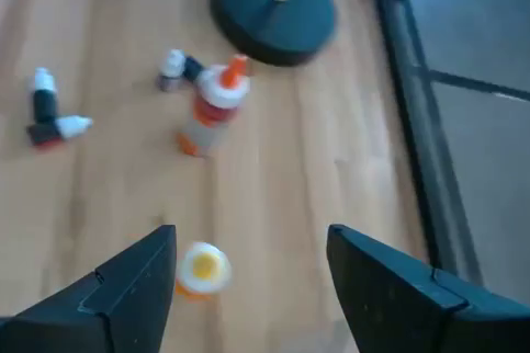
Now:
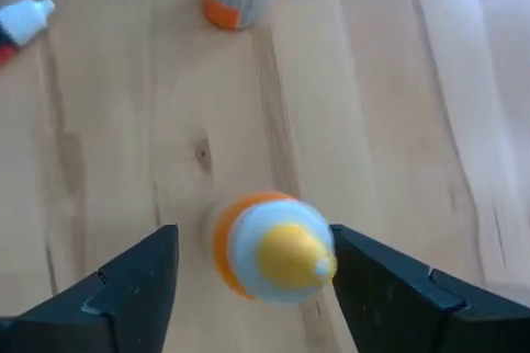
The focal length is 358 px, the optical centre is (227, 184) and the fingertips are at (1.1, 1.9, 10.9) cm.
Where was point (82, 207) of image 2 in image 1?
[78, 246]
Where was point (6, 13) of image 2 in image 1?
[61, 121]
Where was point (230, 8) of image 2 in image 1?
[193, 143]
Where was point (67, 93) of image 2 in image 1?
[85, 173]
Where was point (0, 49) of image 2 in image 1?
[53, 140]
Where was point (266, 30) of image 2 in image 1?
[212, 160]
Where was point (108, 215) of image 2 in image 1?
[94, 253]
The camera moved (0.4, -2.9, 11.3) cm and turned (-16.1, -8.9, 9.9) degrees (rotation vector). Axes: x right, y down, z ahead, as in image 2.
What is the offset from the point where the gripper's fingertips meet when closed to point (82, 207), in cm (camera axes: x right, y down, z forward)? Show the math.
Match in image 1: (78, 246)
Lens distortion: small
Without the rotation = (78, 246) rotated by (16.1, 8.9, -9.9) degrees = (145, 163)
Disparity in x = 145 − 82 = 63 px
Pixels from centre = 145 − 227 = -82 px
Depth = (focal length × move right − pixels from centre × move ahead) ÷ disparity = (358 × 0.4 − (-82) × 11.3) ÷ 63 = (143.2 − (-926.6)) ÷ 63 = 1069.8 ÷ 63 = 17.0 cm
Right of the camera = (x − centre x) × depth ÷ focal length = (82 − 227) × 17.0 ÷ 358 = -6.9 cm
Down from the camera = (y − centre y) × depth ÷ focal length = (207 − 184) × 17.0 ÷ 358 = 1.1 cm
From the fingertips = (right, down, depth) − fingertips = (-6.9, 1.1, 17.0) − (1.1, 1.9, 10.9) = (-8.0, -0.8, 6.1) cm
Between the fingers? no
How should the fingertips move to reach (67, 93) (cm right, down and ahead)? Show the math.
Match in image 1: (85, 173)
Lens distortion: small
Without the rotation = (85, 173) rotated by (16.1, 8.9, -9.9) degrees = (133, 92)
Disparity in x = 133 − 67 = 66 px
Pixels from centre = 133 − 227 = -94 px
Depth = (focal length × move right − pixels from centre × move ahead) ÷ disparity = (358 × 0.4 − (-94) × 11.3) ÷ 66 = (143.2 − (-1062.2)) ÷ 66 = 1205.4 ÷ 66 = 18.3 cm
Right of the camera = (x − centre x) × depth ÷ focal length = (67 − 227) × 18.3 ÷ 358 = -8.2 cm
Down from the camera = (y − centre y) × depth ÷ focal length = (93 − 184) × 18.3 ÷ 358 = -4.7 cm
From the fingertips = (right, down, depth) − fingertips = (-8.2, -4.7, 18.3) − (1.1, 1.9, 10.9) = (-9.3, -6.6, 7.4) cm
Between the fingers? no
